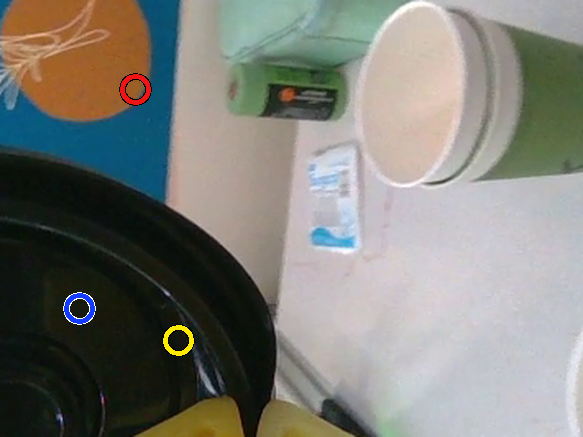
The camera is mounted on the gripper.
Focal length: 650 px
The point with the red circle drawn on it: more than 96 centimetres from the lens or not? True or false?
false
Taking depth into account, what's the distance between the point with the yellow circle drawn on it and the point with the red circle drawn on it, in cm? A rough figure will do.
about 65 centimetres
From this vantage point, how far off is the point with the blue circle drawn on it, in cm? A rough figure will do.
about 9 centimetres
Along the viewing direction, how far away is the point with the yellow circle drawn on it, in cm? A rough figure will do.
about 10 centimetres
